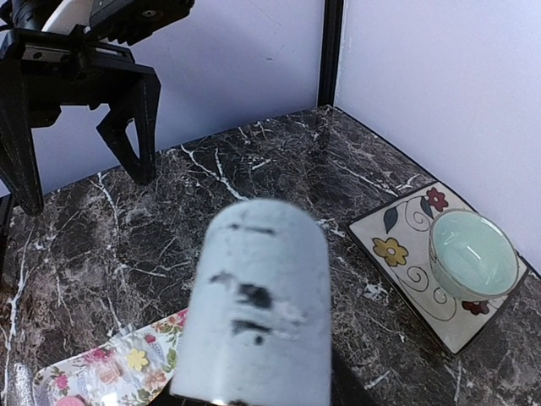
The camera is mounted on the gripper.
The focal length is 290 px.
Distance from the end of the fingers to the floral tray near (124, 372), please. 4.9 cm in a straight line.
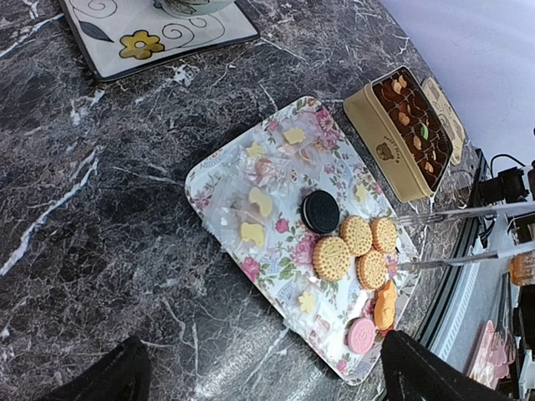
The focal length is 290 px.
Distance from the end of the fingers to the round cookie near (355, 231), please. 24.7 cm in a straight line.
